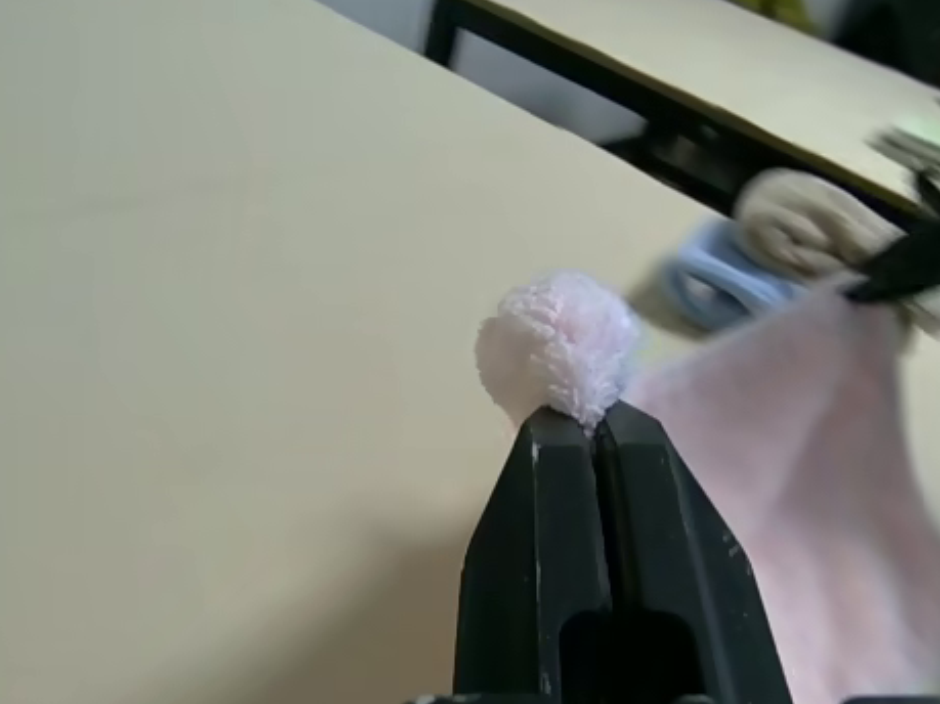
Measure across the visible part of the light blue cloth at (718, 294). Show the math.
Real span ~ 6.0 cm
Edge pixels: (693, 322), (749, 260)
Span in the image = sqrt((749 - 693)**2 + (322 - 260)**2) = 84 px
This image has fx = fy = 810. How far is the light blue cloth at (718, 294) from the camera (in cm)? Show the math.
Distance = focal length * real span / span in the image = 810 * 6.0 / 84 = 57.9 cm
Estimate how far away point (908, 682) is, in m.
0.34
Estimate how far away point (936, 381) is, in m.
0.62
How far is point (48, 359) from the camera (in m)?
0.39
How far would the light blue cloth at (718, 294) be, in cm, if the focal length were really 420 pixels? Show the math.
Distance = focal length * real span / span in the image = 420 * 6.0 / 84 = 30.0 cm
